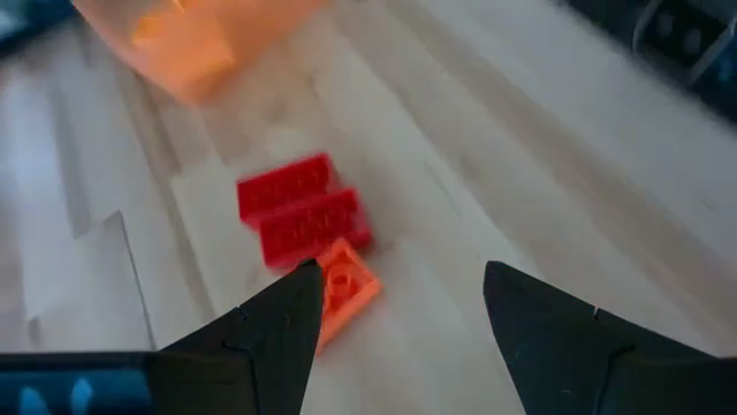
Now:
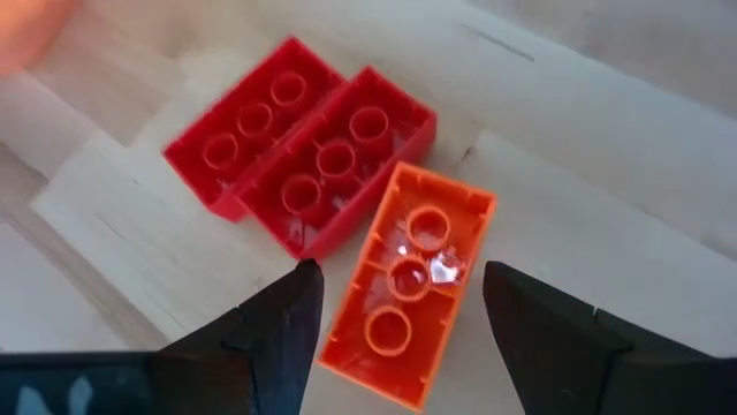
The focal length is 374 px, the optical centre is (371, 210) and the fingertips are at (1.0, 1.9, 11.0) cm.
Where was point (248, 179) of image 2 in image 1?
[266, 214]
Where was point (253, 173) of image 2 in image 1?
[270, 213]
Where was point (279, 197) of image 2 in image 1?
[276, 232]
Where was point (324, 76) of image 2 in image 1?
[328, 181]
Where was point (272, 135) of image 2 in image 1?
[289, 198]
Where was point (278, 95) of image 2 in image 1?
[302, 180]
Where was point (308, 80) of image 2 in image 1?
[320, 179]
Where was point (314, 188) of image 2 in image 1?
[293, 236]
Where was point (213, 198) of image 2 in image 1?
[247, 215]
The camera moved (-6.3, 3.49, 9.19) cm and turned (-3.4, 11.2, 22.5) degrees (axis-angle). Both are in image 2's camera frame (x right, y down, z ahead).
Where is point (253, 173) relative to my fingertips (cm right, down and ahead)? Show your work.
Same point in image 1: (270, 213)
Lens distortion: small
Without the rotation = (270, 213) rotated by (3.4, -11.2, -22.5) degrees = (194, 247)
Parallax in y = 247 − 173 = 74 px
Pixels from centre = 247 − 210 = 37 px
Depth = (focal length × move down − pixels from centre × move ahead) ÷ parallax = (374 × 3.49 − 37 × 9.19) ÷ 74 = (1305.26 − 340.03) ÷ 74 = 965.23 ÷ 74 = 13.0 cm
Right of the camera = (x − centre x) × depth ÷ focal length = (253 − 371) × 13.0 ÷ 374 = -4.1 cm
Down from the camera = (y − centre y) × depth ÷ focal length = (173 − 210) × 13.0 ÷ 374 = -1.3 cm
From the fingertips = (right, down, depth) − fingertips = (-4.1, -1.3, 13.0) − (1.0, 1.9, 11.0) = (-5.1, -3.2, 2.0) cm
Between the fingers? no
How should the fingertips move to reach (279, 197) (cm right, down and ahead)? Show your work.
Same point in image 1: (276, 232)
Lens distortion: small
Without the rotation = (276, 232) rotated by (3.4, -11.2, -22.5) degrees = (208, 263)
Parallax in x = 208 − 279 = -71 px
Pixels from centre = 208 − 371 = -163 px
Depth = (focal length × move right − pixels from centre × move ahead) ÷ parallax = (374 × (-6.3) − (-163) × 9.19) ÷ (-71) = (-2356.2 − (-1497.97)) ÷ (-71) = -858.23 ÷ (-71) = 12.1 cm
Right of the camera = (x − centre x) × depth ÷ focal length = (279 − 371) × 12.1 ÷ 374 = -3.0 cm
Down from the camera = (y − centre y) × depth ÷ focal length = (197 − 210) × 12.1 ÷ 374 = -0.4 cm
From the fingertips = (right, down, depth) − fingertips = (-3.0, -0.4, 12.1) − (1.0, 1.9, 11.0) = (-4.0, -2.3, 1.1) cm
Between the fingers? no
